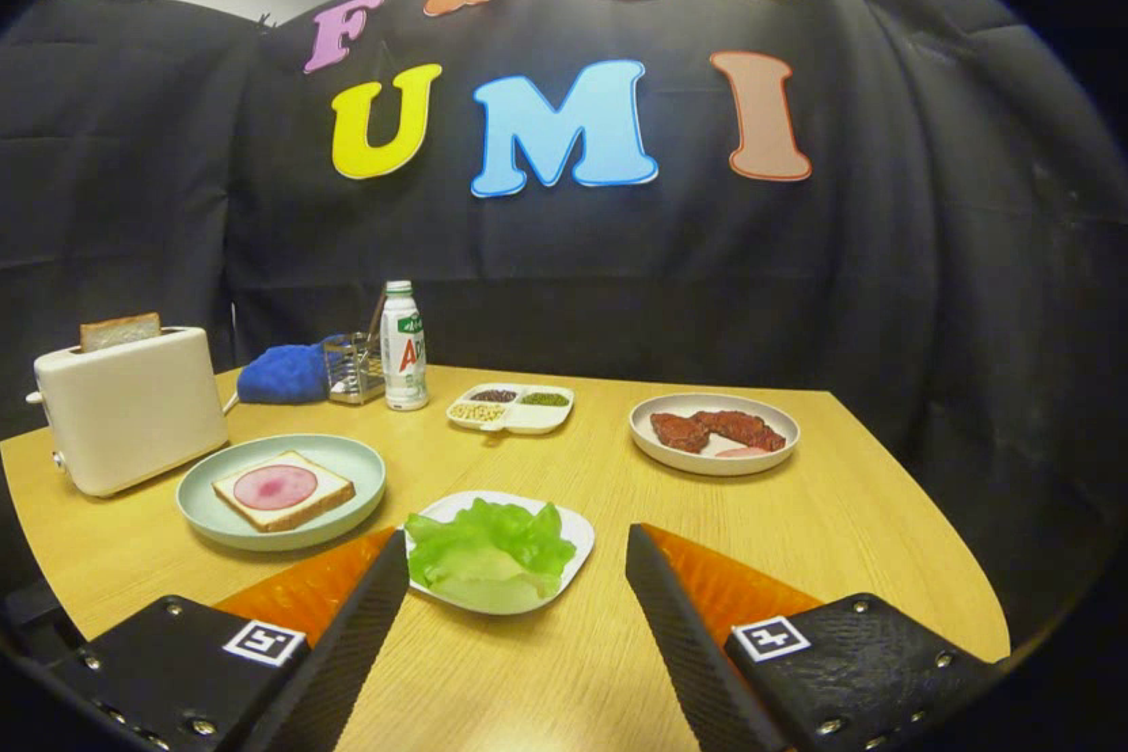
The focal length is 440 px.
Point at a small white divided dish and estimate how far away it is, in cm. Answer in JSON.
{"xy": [512, 407], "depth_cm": 59.7}
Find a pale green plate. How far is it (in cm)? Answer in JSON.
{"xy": [220, 506], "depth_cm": 31.2}
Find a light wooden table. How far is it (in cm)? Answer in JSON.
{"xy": [796, 506], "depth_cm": 32.4}
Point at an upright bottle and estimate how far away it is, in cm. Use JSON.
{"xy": [403, 346], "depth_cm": 60.7}
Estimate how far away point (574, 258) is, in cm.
76.1
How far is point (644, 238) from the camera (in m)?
0.711
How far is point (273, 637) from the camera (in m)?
0.062
